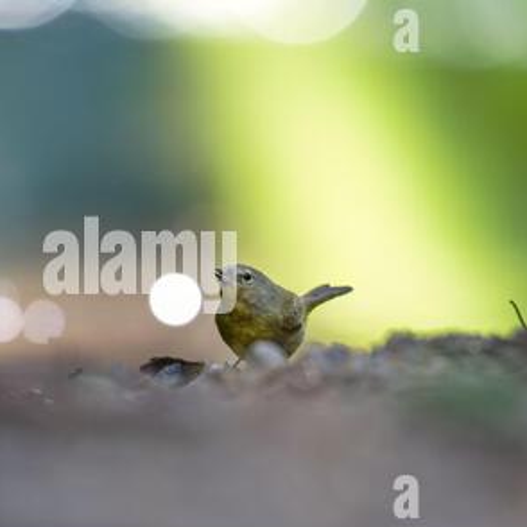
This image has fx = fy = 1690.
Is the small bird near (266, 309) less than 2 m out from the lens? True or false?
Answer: true
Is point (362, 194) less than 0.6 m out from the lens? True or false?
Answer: false
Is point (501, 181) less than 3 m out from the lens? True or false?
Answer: true
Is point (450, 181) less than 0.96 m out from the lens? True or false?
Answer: false
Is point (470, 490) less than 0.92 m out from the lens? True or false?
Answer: false
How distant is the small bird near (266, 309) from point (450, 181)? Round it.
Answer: Between point (450, 181) and the small bird near (266, 309), the distance is 0.19 m.
